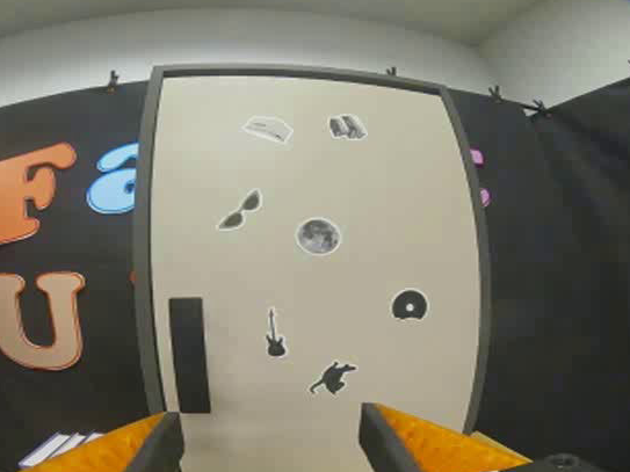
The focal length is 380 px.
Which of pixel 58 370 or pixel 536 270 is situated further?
pixel 536 270

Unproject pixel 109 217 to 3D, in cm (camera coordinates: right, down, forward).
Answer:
(-45.5, -6.0, 76.6)

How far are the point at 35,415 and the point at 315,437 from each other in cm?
75.0

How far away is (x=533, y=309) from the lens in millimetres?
1059

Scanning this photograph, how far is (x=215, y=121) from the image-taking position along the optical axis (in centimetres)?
37.8

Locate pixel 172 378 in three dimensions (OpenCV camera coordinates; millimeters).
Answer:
(-138, 159, 328)

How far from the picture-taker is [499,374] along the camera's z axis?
1.003 m

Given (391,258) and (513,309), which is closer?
(391,258)

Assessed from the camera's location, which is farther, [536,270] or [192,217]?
[536,270]

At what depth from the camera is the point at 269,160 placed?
382 millimetres

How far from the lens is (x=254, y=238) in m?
0.365

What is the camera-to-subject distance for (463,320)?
1.341 feet

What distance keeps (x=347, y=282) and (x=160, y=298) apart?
186mm

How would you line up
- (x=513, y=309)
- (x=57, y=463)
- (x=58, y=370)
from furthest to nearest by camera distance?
(x=513, y=309), (x=58, y=370), (x=57, y=463)

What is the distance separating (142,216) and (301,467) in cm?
37.1

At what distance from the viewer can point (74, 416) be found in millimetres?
654

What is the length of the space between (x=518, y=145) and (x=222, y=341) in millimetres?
1307

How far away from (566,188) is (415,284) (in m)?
1.085

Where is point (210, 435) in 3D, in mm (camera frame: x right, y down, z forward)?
(-107, 242, 341)

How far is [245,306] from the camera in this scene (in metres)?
0.354

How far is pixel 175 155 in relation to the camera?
1.189 ft

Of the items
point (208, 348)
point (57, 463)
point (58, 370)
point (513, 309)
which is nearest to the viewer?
point (57, 463)

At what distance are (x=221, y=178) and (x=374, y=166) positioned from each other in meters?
0.163
